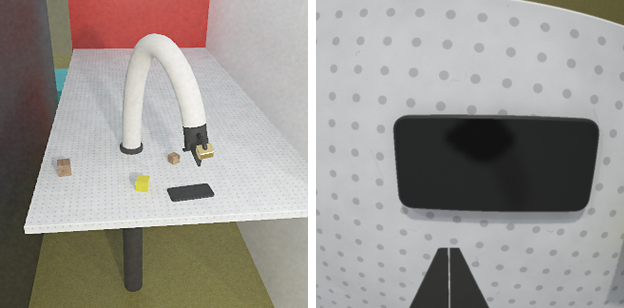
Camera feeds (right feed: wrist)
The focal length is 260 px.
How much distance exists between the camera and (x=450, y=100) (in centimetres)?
17.5

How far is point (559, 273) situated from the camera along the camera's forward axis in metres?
0.212

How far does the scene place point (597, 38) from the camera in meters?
0.158

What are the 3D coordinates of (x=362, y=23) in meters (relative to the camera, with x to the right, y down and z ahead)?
(-0.076, -0.095, 0.162)

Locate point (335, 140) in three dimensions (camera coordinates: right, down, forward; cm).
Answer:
(-10.6, -1.1, 18.7)

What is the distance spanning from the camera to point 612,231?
0.649 feet

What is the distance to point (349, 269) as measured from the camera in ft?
0.737

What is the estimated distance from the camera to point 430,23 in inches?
6.34

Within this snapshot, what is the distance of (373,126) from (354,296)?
191 mm

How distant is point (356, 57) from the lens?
0.169m

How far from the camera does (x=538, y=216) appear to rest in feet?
0.644

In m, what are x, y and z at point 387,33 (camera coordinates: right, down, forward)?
(-0.057, -0.085, 0.164)

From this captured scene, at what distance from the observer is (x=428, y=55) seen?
0.167 meters
